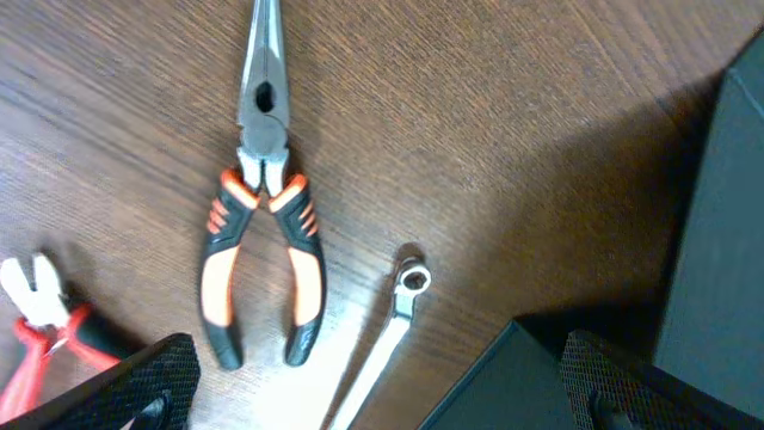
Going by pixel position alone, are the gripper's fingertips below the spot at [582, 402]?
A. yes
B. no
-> B.
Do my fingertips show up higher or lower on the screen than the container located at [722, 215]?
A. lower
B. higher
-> A.
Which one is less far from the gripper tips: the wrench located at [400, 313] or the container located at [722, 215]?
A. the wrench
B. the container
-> A.
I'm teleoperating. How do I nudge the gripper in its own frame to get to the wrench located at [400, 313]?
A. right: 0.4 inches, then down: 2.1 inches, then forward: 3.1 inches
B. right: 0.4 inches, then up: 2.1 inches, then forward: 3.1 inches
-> A.
